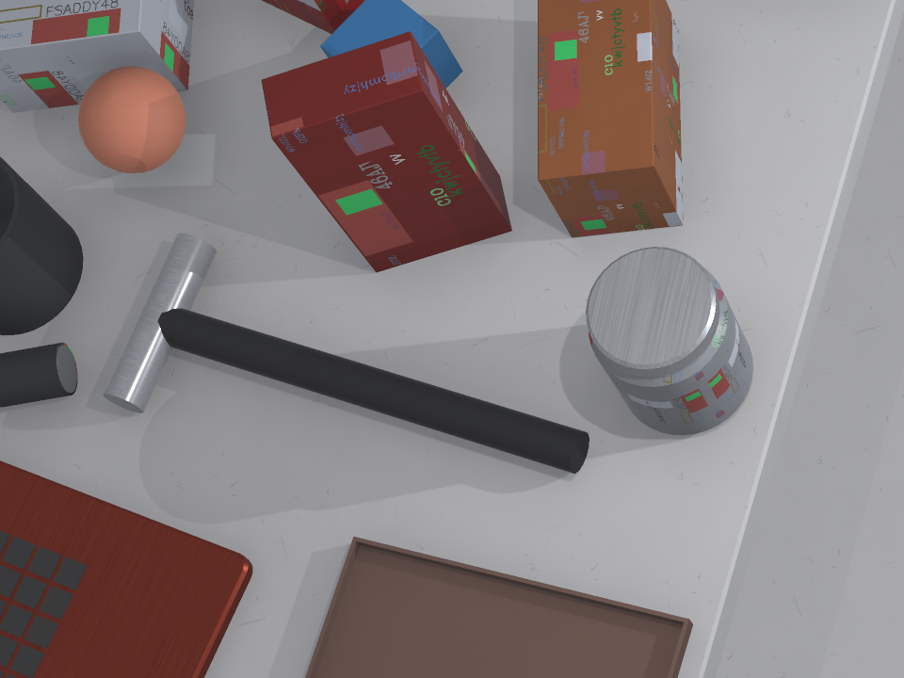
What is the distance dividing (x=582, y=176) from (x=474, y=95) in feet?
0.51

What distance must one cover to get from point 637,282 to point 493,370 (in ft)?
0.49

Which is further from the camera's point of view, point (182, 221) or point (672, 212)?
point (182, 221)

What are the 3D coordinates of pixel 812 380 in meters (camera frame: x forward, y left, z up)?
(2.329, -0.334, -0.039)

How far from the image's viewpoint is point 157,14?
157.0cm

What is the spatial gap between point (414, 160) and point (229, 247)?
7.66 inches

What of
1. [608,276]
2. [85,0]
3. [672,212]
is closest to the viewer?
[608,276]

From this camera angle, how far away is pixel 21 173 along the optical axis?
162.2cm

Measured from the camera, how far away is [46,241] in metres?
1.53

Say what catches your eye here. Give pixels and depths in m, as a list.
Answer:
- ball (132, 120): 1.539 m
- jar (669, 341): 1.334 m

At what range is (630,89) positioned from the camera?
1.42m

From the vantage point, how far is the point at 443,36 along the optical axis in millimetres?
1569

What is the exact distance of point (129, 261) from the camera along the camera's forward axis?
157.3 centimetres

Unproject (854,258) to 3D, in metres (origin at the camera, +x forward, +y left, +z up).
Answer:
(2.363, -0.378, 0.076)

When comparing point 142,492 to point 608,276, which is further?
point 142,492

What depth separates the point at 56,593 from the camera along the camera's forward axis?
4.869 ft

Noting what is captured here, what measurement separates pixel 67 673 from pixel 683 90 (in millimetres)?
501

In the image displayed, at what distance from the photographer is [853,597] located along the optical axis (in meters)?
2.24
